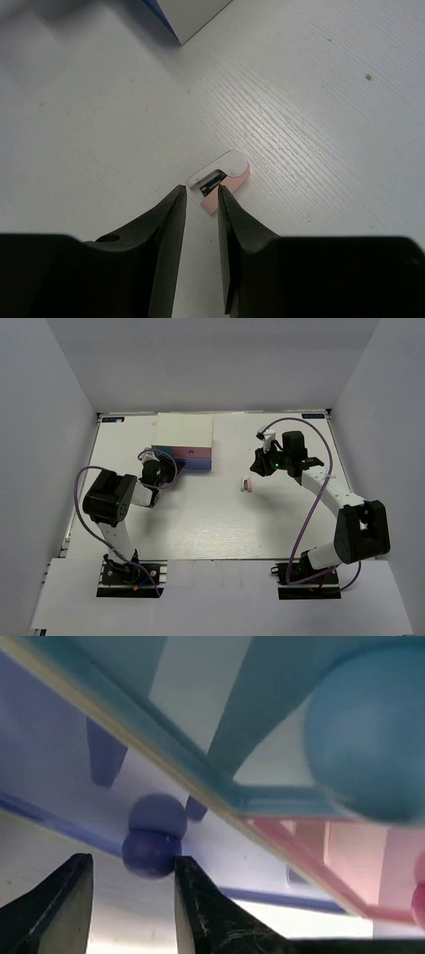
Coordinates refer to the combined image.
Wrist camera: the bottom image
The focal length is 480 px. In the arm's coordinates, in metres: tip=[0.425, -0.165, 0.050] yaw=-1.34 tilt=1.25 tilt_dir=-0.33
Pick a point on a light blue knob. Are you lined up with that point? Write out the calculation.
Light blue knob: at (410, 734)
Where the gripper would land if it went straight down: (131, 865)
Error right in the image ≈ -0.054 m (as if seen from straight overhead; perspective puts the point's pixel right of the landing spot)
Error up in the image ≈ 0.022 m
Image right, in the arm's axes = (cos(yaw), sin(yaw)) = (cos(-1.34), sin(-1.34)) = (0.229, -0.973)
Image up, in the arm's axes = (-sin(yaw), cos(yaw)) = (0.973, 0.229)
Move = error right × image right + error up × image up = -0.054 × (0.229, -0.973) + 0.022 × (0.973, 0.229) = (0.009, 0.058) m
New position = tip + move = (0.425, -0.165) + (0.009, 0.058) = (0.434, -0.107) m
Length of the move = √(0.009² + 0.058²) = 0.059 m
Lined up (within 0.02 m)? 0.059 ≥ 0.02, so no
